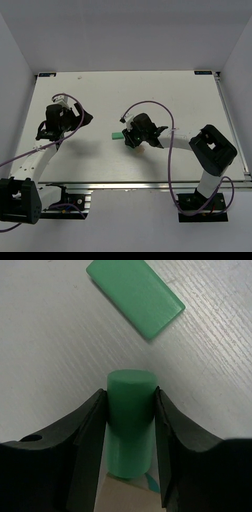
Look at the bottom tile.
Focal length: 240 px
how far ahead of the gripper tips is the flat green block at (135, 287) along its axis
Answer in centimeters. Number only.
4.7

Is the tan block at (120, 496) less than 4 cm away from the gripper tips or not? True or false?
false

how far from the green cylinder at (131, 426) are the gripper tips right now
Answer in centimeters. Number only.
2.2

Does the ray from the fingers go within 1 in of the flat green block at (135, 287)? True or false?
false

